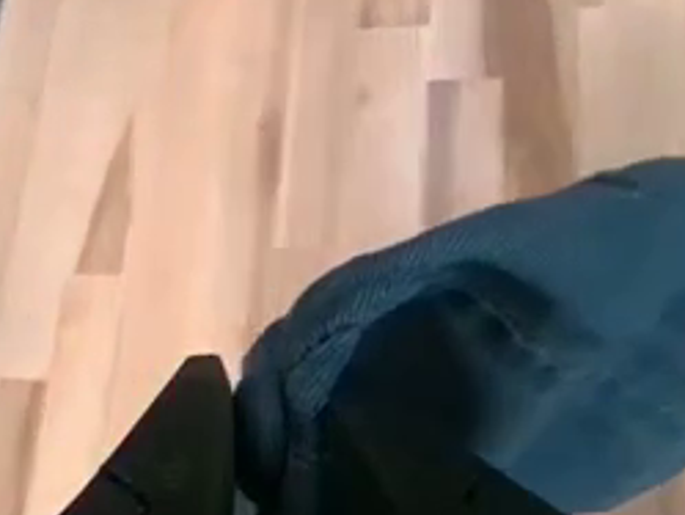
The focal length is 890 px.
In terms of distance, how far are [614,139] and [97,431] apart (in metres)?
0.347

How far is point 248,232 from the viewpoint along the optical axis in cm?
55.3

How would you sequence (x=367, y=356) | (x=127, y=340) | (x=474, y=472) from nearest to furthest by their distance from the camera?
(x=474, y=472), (x=367, y=356), (x=127, y=340)

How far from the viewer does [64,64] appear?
619 mm

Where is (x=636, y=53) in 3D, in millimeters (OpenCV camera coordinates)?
(171, -121, 561)

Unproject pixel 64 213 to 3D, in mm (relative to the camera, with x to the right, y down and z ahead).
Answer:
(-186, -29, 575)

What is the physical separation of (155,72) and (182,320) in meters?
0.183

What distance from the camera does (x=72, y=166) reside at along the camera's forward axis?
58.7cm

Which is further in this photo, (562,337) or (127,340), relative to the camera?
(127,340)

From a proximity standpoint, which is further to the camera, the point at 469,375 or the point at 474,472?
the point at 469,375

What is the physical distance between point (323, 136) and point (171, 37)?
5.51 inches

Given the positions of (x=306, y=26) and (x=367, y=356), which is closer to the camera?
(x=367, y=356)

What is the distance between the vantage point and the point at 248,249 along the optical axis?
549 mm

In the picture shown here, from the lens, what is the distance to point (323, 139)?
0.569 metres

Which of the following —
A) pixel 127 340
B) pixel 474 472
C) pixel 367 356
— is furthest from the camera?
pixel 127 340

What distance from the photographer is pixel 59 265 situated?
0.562 meters

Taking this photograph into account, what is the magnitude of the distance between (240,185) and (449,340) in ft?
1.507

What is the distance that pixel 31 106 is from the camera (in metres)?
0.610

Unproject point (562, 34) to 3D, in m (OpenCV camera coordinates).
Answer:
(0.132, -0.137, 0.572)

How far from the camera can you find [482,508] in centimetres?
7.0

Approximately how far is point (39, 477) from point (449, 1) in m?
0.395

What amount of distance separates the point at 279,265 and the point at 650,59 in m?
0.250

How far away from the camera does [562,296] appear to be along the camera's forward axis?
12.3 cm
